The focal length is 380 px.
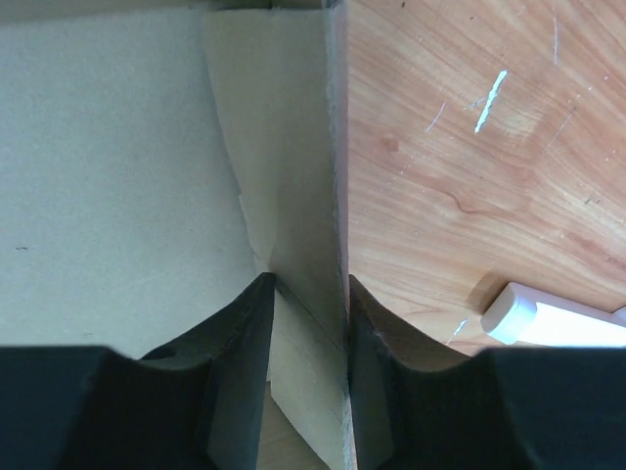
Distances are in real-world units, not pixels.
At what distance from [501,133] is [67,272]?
0.615 ft

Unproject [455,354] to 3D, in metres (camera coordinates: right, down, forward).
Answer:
(0.029, 0.024, 0.075)

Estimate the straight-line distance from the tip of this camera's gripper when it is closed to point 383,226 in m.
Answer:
0.054

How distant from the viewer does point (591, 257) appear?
0.818ft

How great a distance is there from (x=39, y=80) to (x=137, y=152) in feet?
0.103

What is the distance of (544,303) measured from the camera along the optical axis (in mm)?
225

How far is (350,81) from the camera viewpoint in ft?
0.445

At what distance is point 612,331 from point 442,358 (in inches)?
11.41

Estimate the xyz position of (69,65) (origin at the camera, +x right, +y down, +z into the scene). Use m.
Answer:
(-0.068, -0.047, 0.107)

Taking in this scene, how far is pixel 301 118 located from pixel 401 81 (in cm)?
6.6

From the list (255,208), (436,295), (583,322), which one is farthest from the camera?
(583,322)

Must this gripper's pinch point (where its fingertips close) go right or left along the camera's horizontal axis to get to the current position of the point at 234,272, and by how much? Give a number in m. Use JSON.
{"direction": "left", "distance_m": 0.026}

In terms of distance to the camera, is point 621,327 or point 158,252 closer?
point 158,252

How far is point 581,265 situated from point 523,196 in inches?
3.84

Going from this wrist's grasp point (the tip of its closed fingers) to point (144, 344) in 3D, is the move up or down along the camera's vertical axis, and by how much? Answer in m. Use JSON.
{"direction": "down", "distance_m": 0.030}

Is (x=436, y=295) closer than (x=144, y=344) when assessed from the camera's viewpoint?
No

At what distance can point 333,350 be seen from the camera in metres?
0.128

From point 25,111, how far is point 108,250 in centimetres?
5.2

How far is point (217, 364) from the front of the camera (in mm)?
67

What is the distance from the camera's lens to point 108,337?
0.522ft

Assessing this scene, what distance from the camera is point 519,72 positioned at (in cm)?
15.6

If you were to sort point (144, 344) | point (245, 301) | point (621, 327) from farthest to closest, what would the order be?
point (621, 327), point (144, 344), point (245, 301)

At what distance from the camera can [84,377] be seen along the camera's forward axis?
0.034 metres

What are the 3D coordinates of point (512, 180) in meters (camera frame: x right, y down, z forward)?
(0.101, -0.026, 0.188)

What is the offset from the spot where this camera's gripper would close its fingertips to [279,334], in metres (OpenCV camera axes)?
(-0.007, 0.024, 0.013)

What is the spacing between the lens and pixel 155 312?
0.161 metres

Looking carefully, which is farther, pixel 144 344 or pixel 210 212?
pixel 144 344
